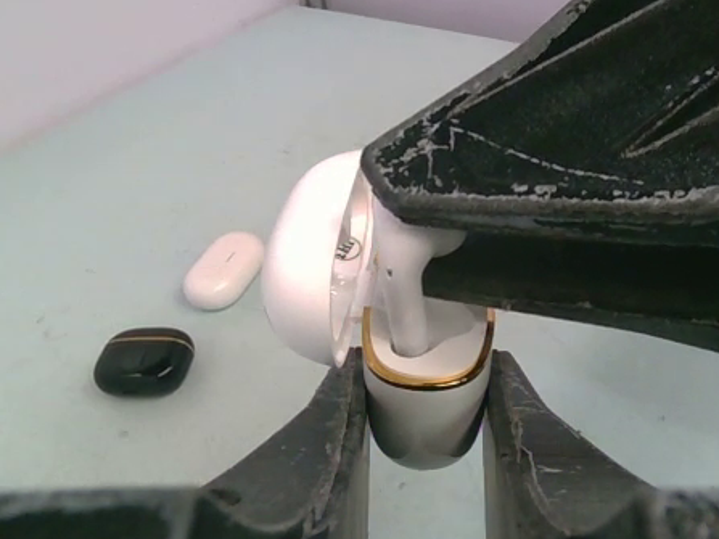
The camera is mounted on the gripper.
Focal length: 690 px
From the lens, the surface at [264, 382] is about 41.2 centimeters away.
Taking depth into account, the surface at [145, 385] and the surface at [365, 169] are 33.7 centimeters apart.
From the viewpoint of this photo, the surface at [365, 169] is 10.3 centimeters away.
The surface at [145, 385] sits 40.7 centimeters from the camera.
